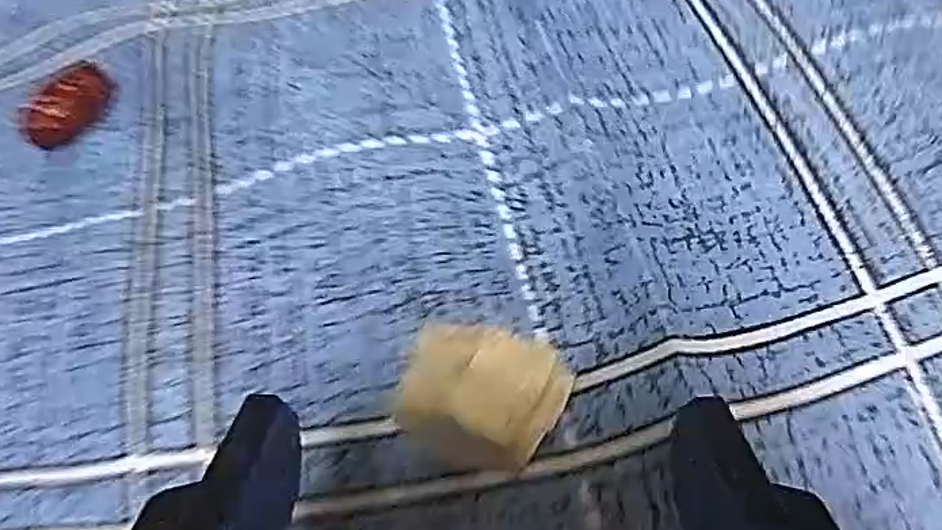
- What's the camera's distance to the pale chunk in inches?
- 5.3 inches
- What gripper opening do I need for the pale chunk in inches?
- 1.1 inches
